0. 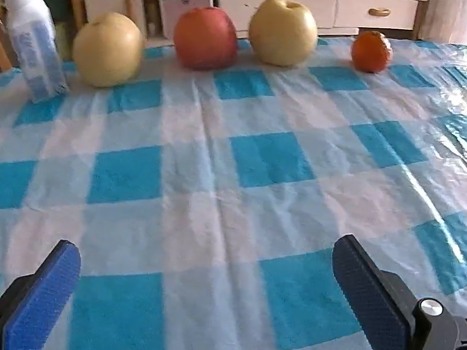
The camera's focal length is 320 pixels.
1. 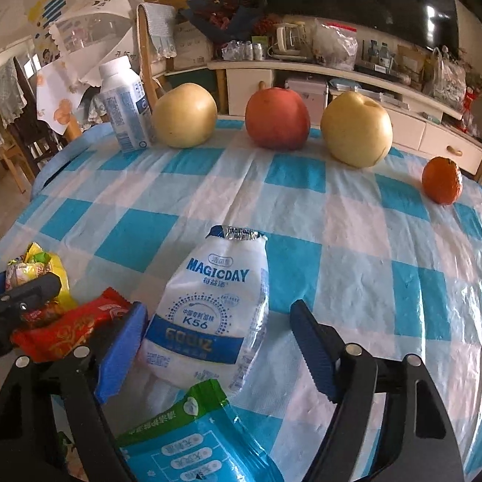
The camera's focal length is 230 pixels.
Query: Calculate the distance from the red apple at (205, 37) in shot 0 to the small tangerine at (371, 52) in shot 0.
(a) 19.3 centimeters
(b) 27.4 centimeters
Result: a
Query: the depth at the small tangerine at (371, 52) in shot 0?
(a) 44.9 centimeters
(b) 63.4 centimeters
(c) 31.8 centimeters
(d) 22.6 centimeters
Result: c
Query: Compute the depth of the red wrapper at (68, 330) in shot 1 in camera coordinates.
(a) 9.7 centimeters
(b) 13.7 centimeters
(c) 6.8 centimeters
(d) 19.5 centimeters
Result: a
